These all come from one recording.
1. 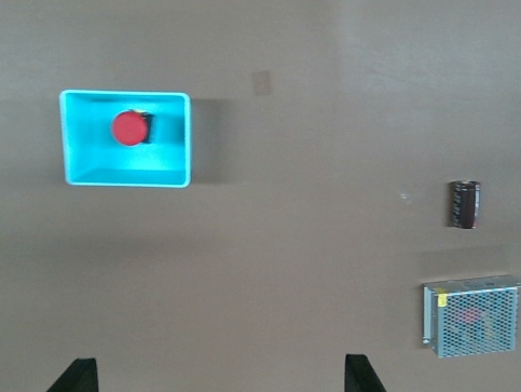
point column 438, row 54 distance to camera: 54.0 cm
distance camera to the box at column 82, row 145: 51.6 cm
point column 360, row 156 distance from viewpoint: 56.2 cm
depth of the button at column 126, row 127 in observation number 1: 46.8 cm
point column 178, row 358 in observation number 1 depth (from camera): 61.3 cm
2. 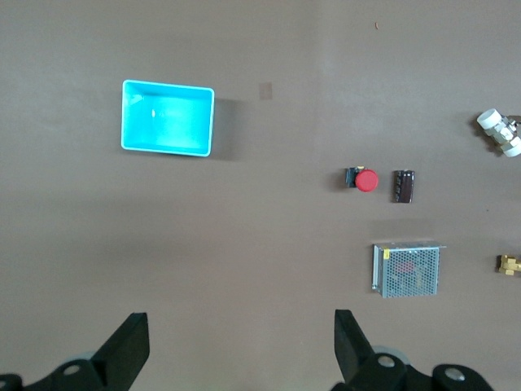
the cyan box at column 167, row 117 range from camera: 57.0 cm
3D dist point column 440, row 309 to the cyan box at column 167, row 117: 67.5 cm
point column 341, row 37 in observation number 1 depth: 53.1 cm
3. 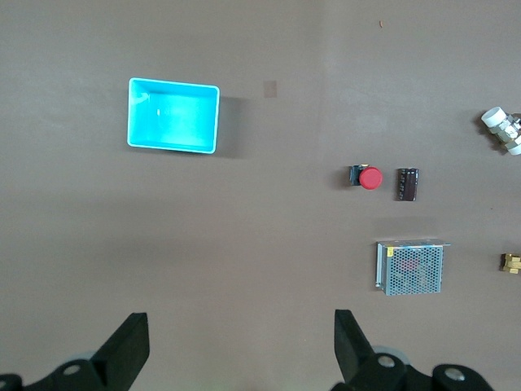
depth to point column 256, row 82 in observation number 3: 57.4 cm
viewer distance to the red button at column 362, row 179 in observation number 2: 52.9 cm
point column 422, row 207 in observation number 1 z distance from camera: 58.0 cm
